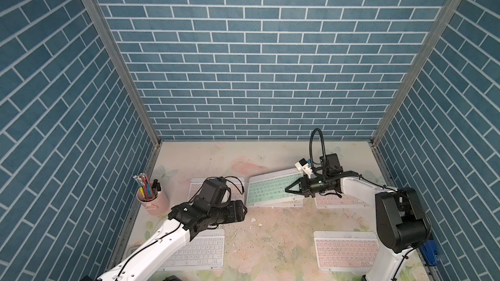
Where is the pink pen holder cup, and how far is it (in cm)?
(159, 206), 90.8 cm
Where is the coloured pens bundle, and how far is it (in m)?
(149, 192), 0.884 m
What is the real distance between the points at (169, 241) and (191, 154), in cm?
73.4
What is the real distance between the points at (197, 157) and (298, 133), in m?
0.548
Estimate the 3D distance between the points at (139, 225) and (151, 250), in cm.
54.0
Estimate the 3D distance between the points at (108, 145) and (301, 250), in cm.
83.3
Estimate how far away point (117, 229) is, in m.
0.924
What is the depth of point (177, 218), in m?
0.537
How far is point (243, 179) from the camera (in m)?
1.067
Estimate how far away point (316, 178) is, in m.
0.847
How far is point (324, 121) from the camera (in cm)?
118.0
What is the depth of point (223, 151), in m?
1.198
